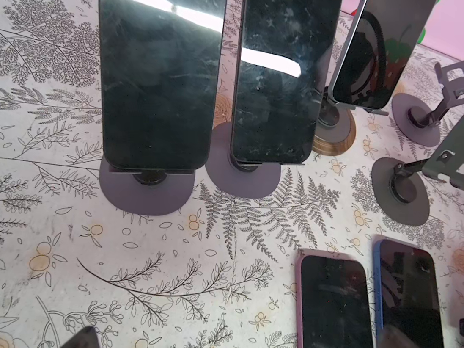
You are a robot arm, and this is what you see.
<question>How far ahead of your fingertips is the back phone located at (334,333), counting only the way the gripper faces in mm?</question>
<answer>roughly 103 mm</answer>
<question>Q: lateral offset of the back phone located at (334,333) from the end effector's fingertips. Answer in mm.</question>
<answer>right by 85 mm</answer>
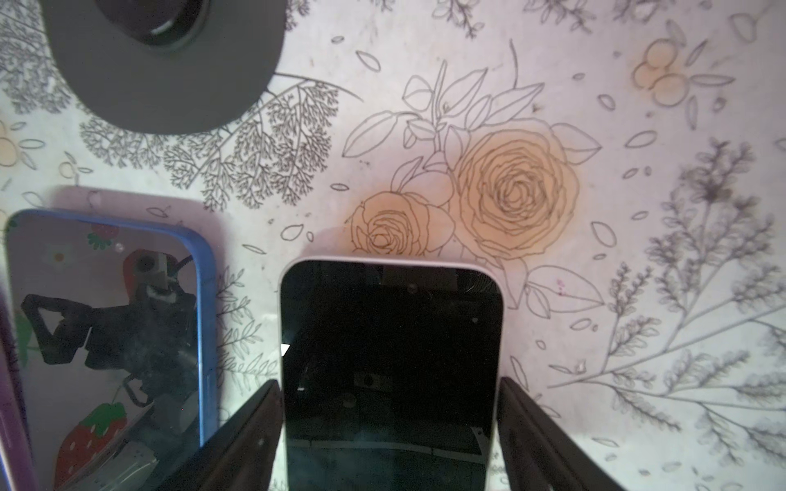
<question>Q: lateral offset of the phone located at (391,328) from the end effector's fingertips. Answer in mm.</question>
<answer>right by 2 mm</answer>
